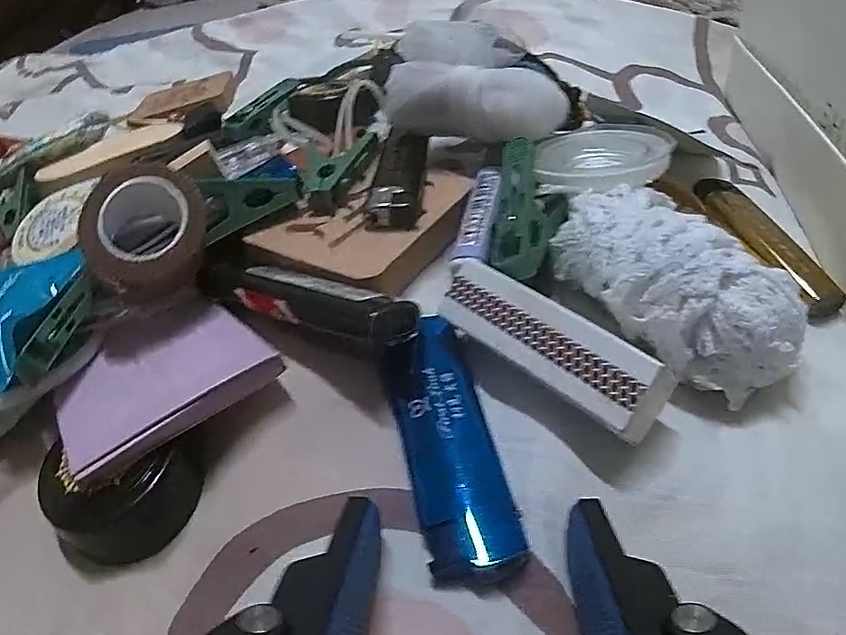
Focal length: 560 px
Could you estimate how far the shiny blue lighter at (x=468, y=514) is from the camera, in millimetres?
119 mm
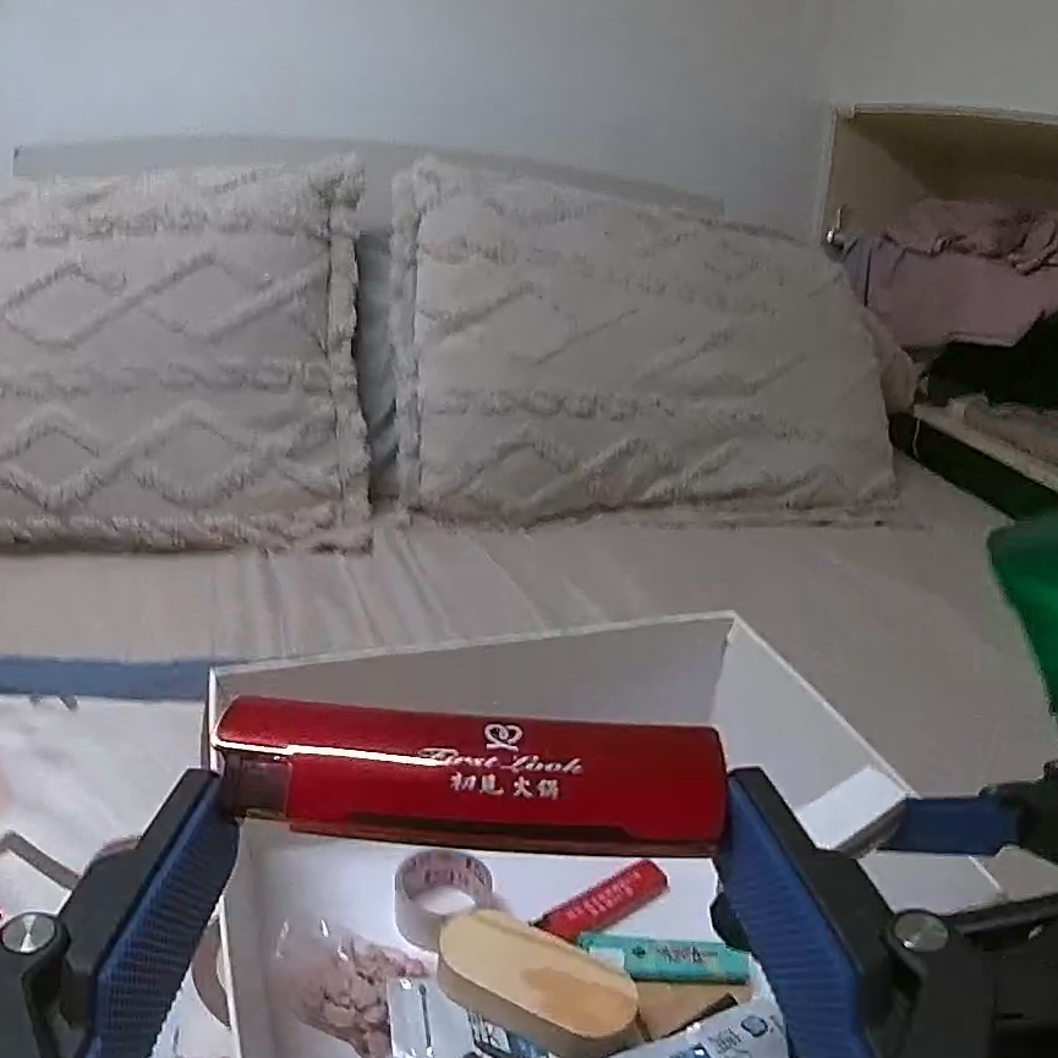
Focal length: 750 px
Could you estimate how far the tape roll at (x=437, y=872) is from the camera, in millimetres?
327 mm
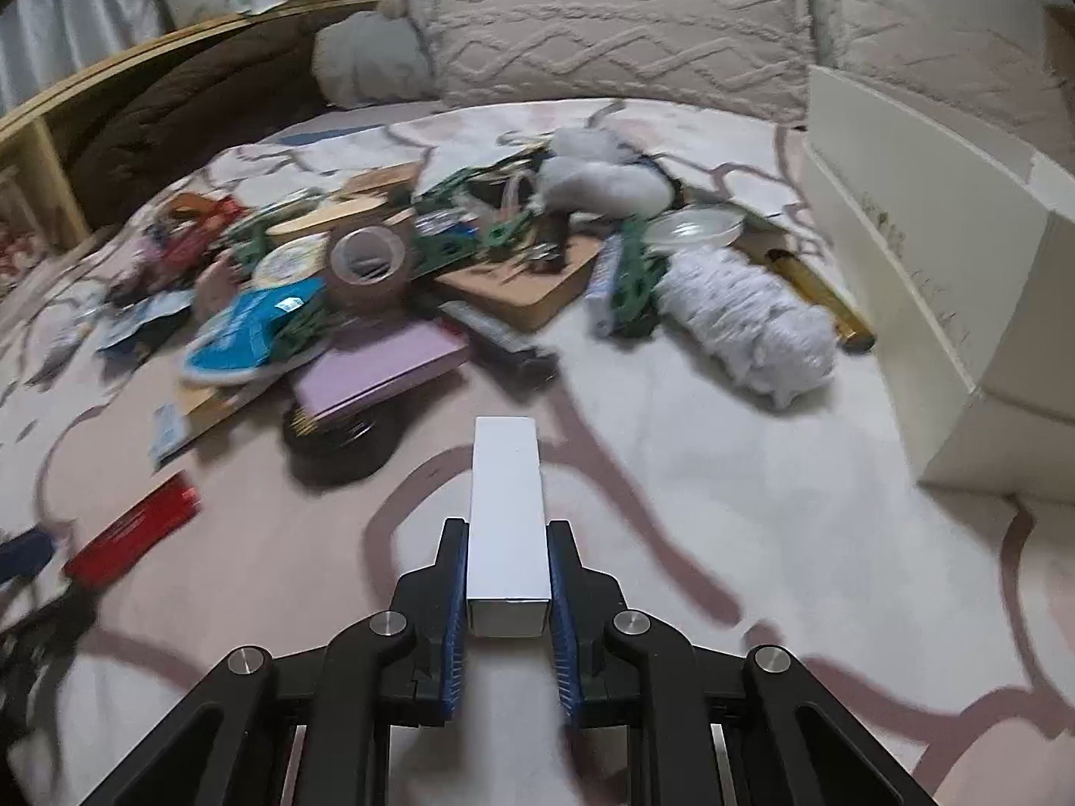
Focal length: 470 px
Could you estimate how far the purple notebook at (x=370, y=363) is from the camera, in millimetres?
179 mm
